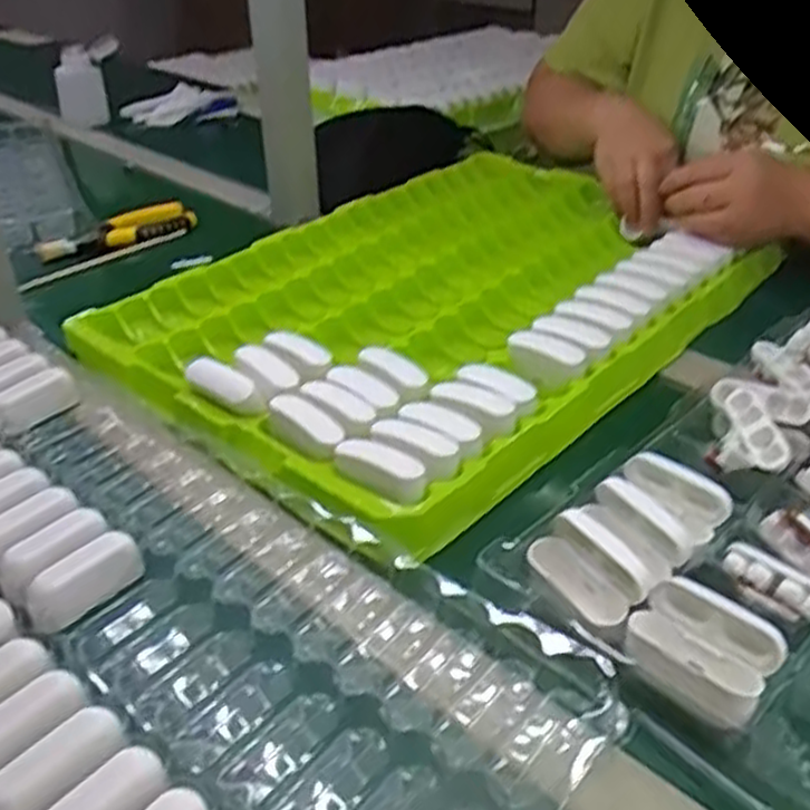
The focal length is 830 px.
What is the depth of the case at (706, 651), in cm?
39.8
